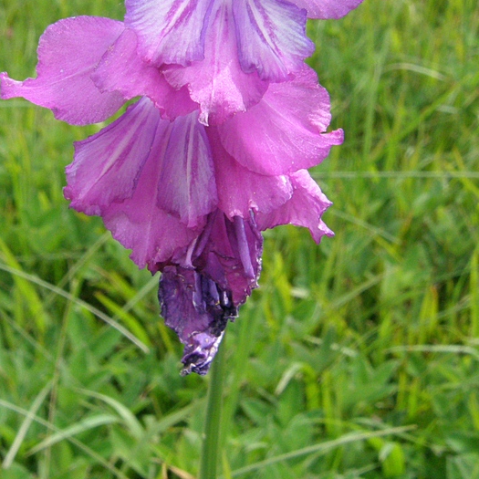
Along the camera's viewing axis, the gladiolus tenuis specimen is 6.0 inches out.
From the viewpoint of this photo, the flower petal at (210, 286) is 6.9 inches away.
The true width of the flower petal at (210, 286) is 0.6 inches.
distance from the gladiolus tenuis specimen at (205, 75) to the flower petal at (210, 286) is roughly 1.8 inches
